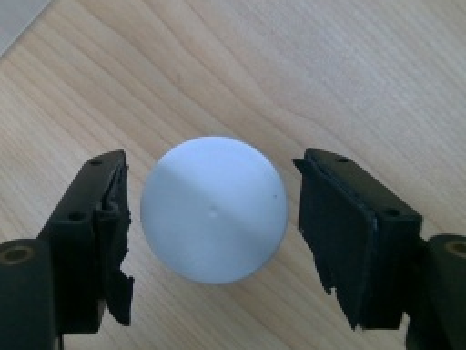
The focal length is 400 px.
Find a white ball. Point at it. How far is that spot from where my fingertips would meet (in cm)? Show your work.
Where the fingertips would meet: pixel (212, 174), depth ≈ 11.2 cm
White ball: pixel (212, 208), depth ≈ 8.8 cm
Forward = object depth - fingertip depth = 8.8 - 11.2 = -2.4 cm
Right of the fingertips ≈ -0.2 cm
Down from the fingertips ≈ 0.6 cm
Total distance = sqrt(forward^2 + right^2 + down^2) = sqrt((-2.4)^2 + (-0.2)^2 + 0.6^2) = 2.5 cm
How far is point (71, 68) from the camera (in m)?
0.163
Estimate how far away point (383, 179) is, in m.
0.157
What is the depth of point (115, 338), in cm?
16.2
